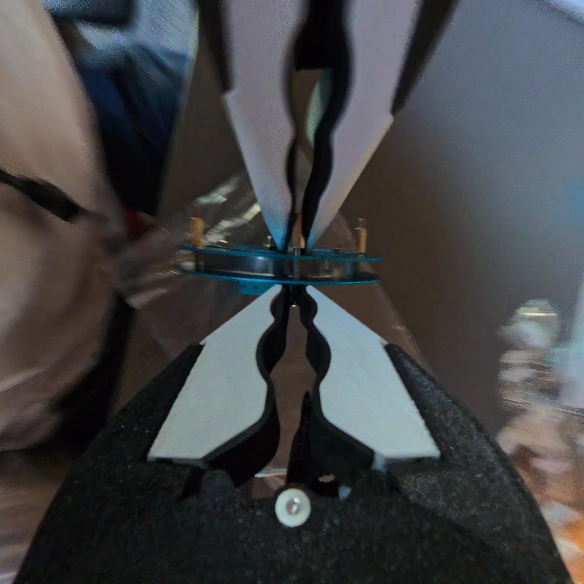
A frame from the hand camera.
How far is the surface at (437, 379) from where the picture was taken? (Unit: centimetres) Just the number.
27.8

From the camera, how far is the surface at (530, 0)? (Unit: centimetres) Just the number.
30.4

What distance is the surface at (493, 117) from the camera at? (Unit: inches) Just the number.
11.6

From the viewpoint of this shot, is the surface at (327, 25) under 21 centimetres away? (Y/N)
Y

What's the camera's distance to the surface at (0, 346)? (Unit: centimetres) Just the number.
20.4

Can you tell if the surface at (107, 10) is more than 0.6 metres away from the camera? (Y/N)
N

